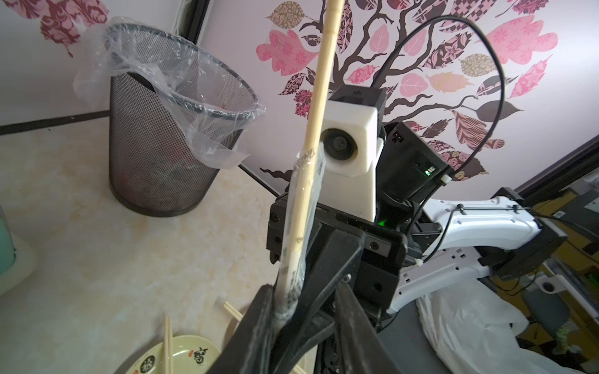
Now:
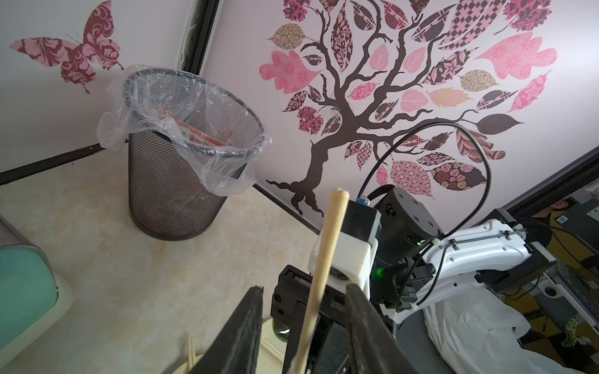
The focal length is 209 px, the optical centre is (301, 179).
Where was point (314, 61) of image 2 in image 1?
[312, 41]
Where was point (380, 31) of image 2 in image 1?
[381, 11]
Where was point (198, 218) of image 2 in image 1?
[184, 192]
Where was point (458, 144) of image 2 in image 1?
[457, 132]
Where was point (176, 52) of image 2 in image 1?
[170, 26]
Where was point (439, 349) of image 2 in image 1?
[434, 346]
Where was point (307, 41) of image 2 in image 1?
[306, 20]
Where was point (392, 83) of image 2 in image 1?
[392, 66]
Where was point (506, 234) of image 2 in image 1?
[514, 208]
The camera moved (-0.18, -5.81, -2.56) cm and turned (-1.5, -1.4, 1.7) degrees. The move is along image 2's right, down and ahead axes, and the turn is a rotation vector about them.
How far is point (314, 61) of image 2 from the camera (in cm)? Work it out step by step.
Same point in image 1: (312, 41)
Lens distortion: small, but non-square pixels can throw off triangulation
Depth ≈ 59.5 cm
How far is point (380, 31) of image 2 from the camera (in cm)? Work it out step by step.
Same point in image 1: (381, 11)
Lens distortion: small, but non-square pixels can throw off triangulation
Depth ≈ 52.9 cm
